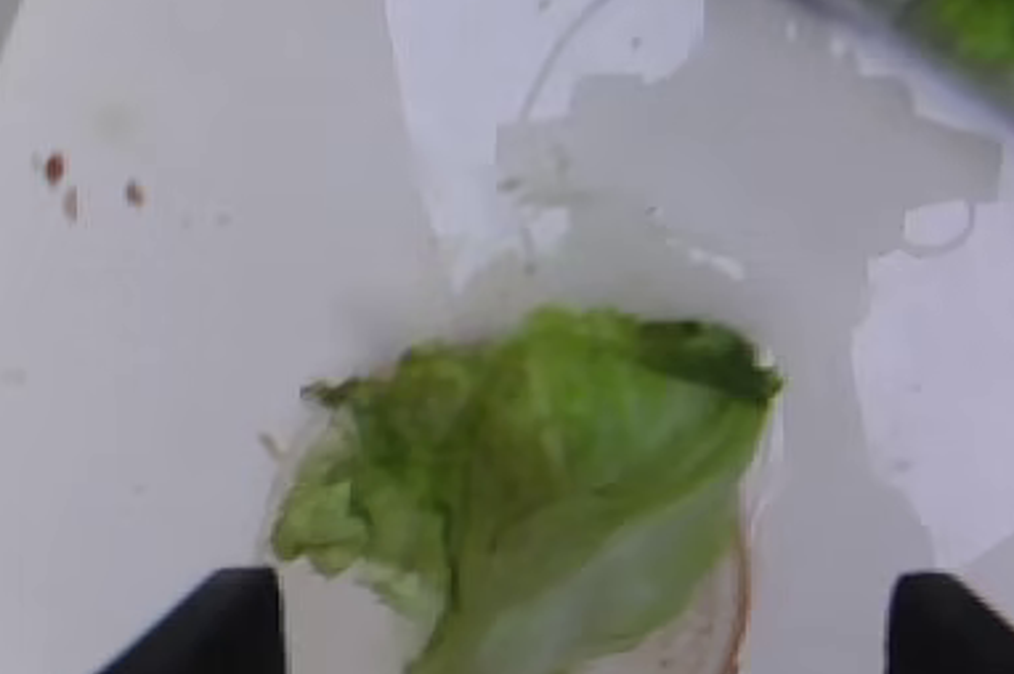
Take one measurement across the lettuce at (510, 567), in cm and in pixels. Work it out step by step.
True size: about 7.6 cm
Opposite edges: (284, 501), (676, 617)
Size in the image = sqrt((676 - 284)^2 + (617 - 501)^2) = 409 px
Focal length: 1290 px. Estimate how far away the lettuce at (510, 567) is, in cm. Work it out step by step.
Depth = focal length * true size / size in the image = 1290 * 7.6 / 409 = 24.0 cm
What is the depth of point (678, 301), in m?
0.234
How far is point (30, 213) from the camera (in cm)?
24.5
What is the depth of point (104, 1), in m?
0.231
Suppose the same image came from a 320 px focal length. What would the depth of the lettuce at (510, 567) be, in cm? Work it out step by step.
Depth = focal length * true size / size in the image = 320 * 7.6 / 409 = 5.9 cm
